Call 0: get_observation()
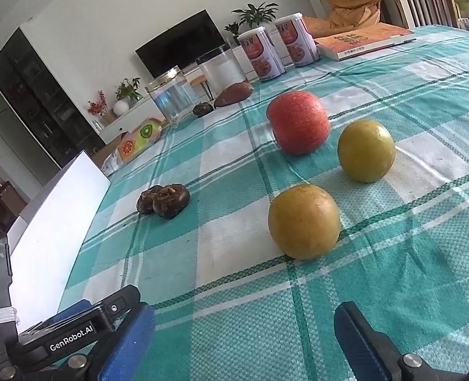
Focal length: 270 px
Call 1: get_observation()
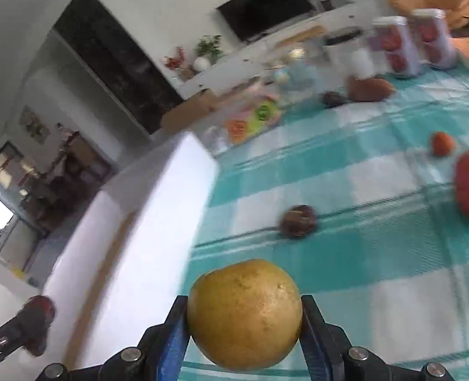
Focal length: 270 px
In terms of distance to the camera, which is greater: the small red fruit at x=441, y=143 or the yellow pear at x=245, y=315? the small red fruit
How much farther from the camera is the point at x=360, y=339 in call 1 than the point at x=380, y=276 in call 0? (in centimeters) 4.0 centimeters
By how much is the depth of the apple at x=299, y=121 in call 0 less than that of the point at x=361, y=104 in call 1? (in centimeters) 18.0 centimeters
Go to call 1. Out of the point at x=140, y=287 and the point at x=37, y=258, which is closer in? the point at x=140, y=287
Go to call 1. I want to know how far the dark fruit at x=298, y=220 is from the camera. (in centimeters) approx. 29.1 centimeters
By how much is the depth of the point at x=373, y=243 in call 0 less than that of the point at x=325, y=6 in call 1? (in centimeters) 197.7 centimeters
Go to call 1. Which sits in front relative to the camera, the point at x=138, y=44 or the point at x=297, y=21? the point at x=297, y=21
